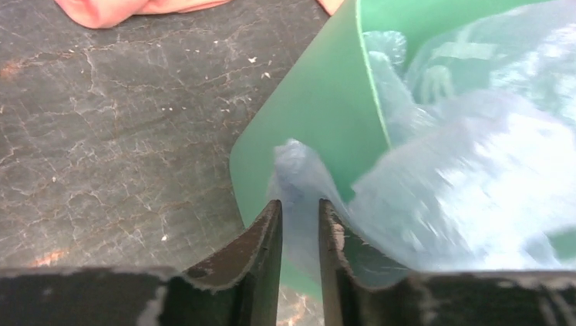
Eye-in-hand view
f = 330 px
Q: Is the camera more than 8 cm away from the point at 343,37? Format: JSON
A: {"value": true}
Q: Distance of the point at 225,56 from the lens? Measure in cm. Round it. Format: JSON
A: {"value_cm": 39}
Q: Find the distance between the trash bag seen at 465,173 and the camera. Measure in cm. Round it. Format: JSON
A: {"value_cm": 11}
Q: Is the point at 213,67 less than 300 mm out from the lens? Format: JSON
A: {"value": false}
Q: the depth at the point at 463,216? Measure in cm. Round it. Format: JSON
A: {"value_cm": 10}
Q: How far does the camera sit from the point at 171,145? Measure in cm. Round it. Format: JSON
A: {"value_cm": 35}
